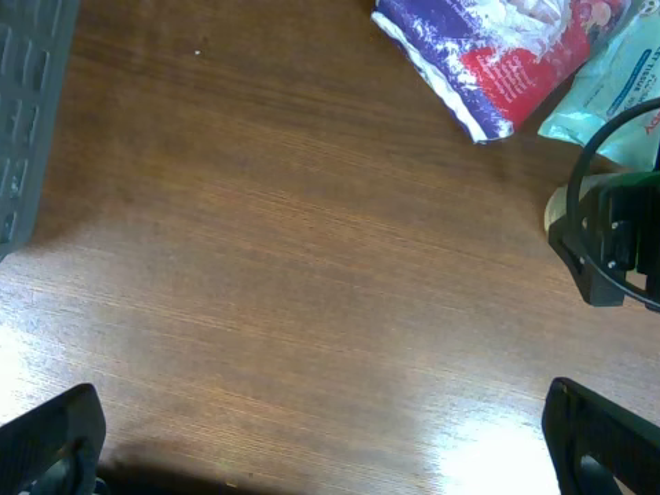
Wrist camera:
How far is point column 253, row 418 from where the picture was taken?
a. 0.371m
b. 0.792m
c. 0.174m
a
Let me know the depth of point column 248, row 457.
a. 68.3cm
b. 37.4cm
b
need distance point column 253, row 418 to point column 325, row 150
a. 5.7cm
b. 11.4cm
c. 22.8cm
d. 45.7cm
c
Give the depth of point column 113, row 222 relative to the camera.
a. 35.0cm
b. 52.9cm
a
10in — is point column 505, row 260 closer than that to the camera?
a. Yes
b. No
b
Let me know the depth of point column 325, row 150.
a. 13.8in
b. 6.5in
a
